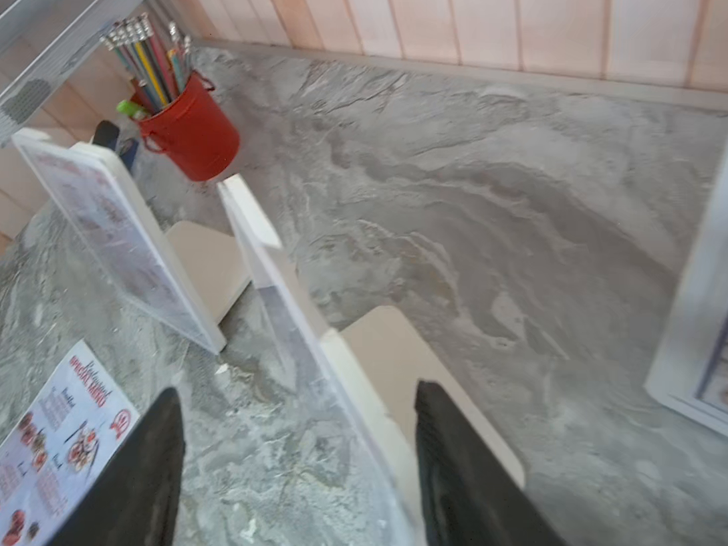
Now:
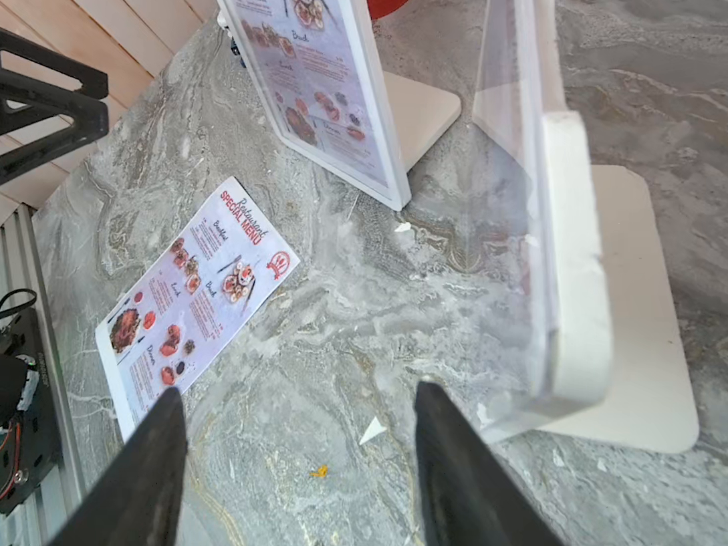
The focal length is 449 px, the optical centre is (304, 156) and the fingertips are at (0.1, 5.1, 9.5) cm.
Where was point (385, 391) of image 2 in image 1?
[205, 528]
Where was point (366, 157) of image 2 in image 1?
[184, 316]
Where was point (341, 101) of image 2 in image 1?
[155, 276]
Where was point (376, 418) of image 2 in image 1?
out of view
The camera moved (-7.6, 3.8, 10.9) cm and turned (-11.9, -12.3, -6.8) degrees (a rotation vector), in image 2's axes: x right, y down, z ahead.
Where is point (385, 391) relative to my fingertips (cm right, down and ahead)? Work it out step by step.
In image 1: (205, 528)
Lens distortion: small
With the camera's turn undone = (205, 528) rotated by (11.9, 12.3, 6.8) degrees = (278, 378)
Shift in x = 278 - 385 = -107 px
Pixels from centre = 278 - 304 = -26 px
Depth = (focal length * move right - pixels from centre * move ahead) / shift = (449 * (-7.6) - (-26) * 10.9) / (-107) = (-3412.4 - (-283.4)) / (-107) = -3129 / (-107) = 29.2 cm
Right of the camera: about 5.3 cm
Down from the camera: about 14.4 cm
From the fingertips = (right, down, depth) - fingertips = (5.3, 14.4, 29.2) - (0.1, 5.1, 9.5) = (5.2, 9.3, 19.7) cm
Between the fingers? no
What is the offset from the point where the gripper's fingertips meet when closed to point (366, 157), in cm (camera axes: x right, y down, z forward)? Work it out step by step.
In image 1: (184, 316)
Lens distortion: small
With the camera's turn undone = (184, 316) rotated by (11.9, 12.3, 6.8) degrees = (275, 205)
Shift in x = 275 - 366 = -91 px
Pixels from centre = 275 - 304 = -29 px
Depth = (focal length * move right - pixels from centre * move ahead) / shift = (449 * (-7.6) - (-29) * 10.9) / (-91) = (-3412.4 - (-316.1)) / (-91) = -3096.3 / (-91) = 34.0 cm
Right of the camera = (x - centre x) * depth / focal length = (366 - 304) * 34.0 / 449 = 4.7 cm
Down from the camera = (y - centre y) * depth / focal length = (157 - 156) * 34.0 / 449 = 0.1 cm
From the fingertips = (right, down, depth) - fingertips = (4.7, 0.1, 34.0) - (0.1, 5.1, 9.5) = (4.6, -5.0, 24.5) cm
Between the fingers? no
